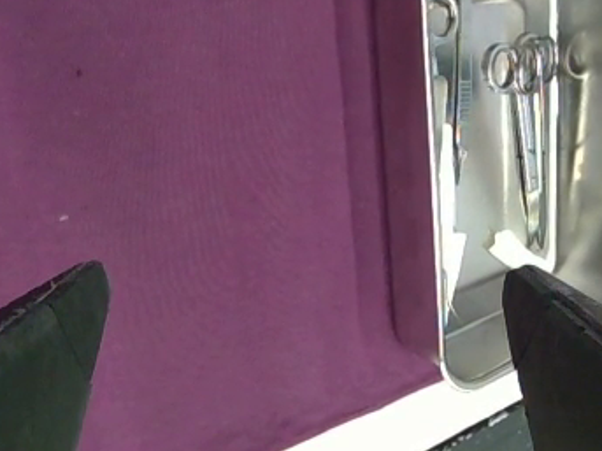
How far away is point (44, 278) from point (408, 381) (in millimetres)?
223

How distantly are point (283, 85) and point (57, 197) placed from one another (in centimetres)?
11.5

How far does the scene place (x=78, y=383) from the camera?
133 millimetres

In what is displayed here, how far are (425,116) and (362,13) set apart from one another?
6.4 centimetres

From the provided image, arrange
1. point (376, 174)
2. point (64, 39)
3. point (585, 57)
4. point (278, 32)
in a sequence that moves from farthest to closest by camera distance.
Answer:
point (585, 57) > point (376, 174) > point (278, 32) > point (64, 39)

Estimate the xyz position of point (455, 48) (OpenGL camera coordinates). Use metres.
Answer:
(0.086, 0.098, -0.376)

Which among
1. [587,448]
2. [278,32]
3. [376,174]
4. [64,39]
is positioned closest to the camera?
[587,448]

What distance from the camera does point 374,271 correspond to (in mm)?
377

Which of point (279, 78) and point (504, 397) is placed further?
point (504, 397)

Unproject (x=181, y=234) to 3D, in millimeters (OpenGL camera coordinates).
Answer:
(-53, -4, -308)

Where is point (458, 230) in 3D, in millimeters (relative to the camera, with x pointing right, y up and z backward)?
(93, -3, -406)

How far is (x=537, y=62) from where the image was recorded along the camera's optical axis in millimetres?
409

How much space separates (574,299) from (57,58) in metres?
0.217

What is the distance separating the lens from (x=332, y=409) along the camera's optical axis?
379 millimetres

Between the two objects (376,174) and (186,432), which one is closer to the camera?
(186,432)

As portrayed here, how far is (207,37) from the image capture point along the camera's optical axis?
0.970 feet

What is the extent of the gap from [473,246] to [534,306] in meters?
0.292

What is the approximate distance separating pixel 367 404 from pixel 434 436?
72 millimetres

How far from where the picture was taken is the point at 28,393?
0.362ft

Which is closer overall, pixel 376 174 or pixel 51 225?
pixel 51 225

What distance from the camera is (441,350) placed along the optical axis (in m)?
0.356

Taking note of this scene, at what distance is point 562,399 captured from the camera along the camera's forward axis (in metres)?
0.116

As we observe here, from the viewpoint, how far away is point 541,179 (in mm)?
437
